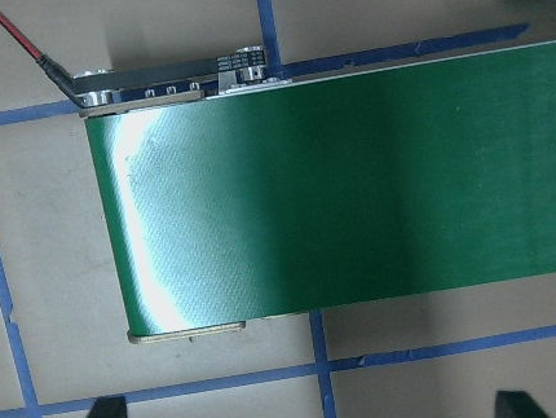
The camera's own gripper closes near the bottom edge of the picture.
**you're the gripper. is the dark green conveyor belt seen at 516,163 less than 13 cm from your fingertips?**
No

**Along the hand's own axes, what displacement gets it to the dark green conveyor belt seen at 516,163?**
15.0 cm to the right / 5.0 cm up / 23.1 cm forward

